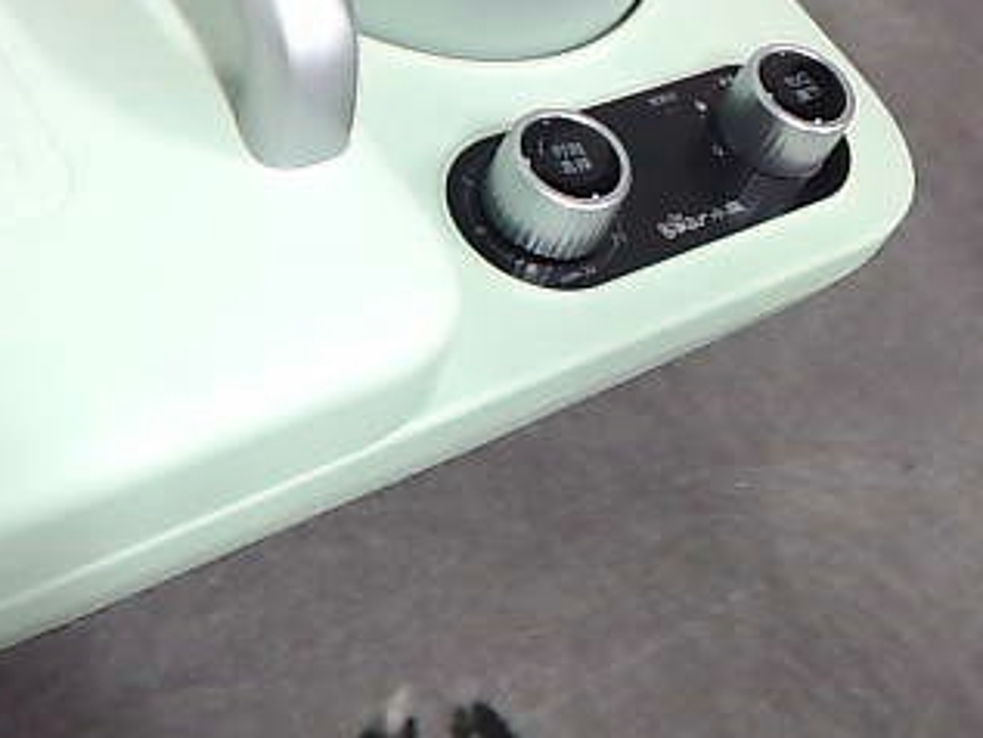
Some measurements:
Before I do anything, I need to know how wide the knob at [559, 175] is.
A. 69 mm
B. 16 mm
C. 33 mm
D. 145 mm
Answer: C
